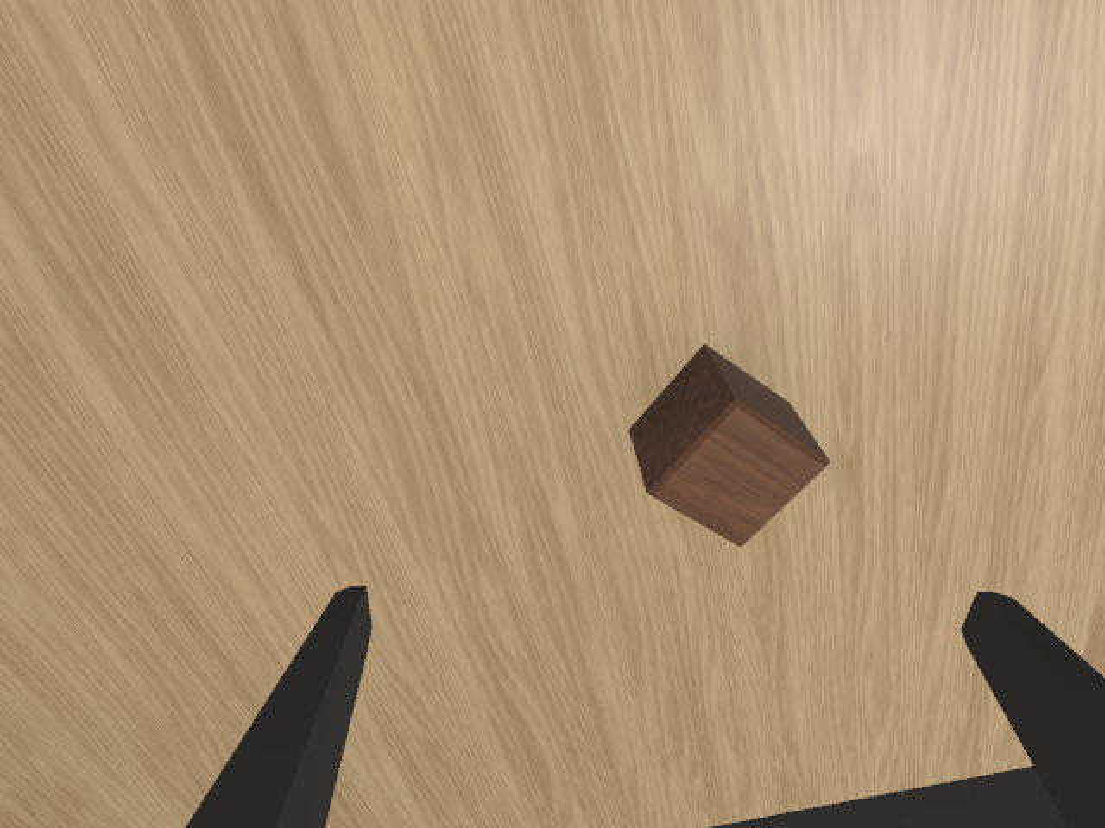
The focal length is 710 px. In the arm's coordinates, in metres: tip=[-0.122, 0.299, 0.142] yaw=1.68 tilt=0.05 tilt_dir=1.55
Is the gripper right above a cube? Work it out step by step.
Cube: at (724, 447)
Where the gripper would land: (575, 248)
Error right in the picture ≈ 0.039 m
Error up in the picture ≈ -0.045 m
Picture right, in the arm's axes = (cos(yaw), sin(yaw)) = (cos(1.68), sin(1.68)) = (-0.109, 0.994)
Picture up, in the arm's axes = (-sin(yaw), cos(yaw)) = (-0.994, -0.109)
Move = error right × picture right + error up × picture up = 0.039 × (-0.109, 0.994) + (-0.045) × (-0.994, -0.109) = (0.040, 0.044) m
Goal = tip + move = (-0.122, 0.299) + (0.040, 0.044) = (-0.082, 0.343) m
Length of the move = √(0.040² + 0.044²) = 0.059 m
Lined up (within 0.02 m)? 0.059 ≥ 0.02, so no
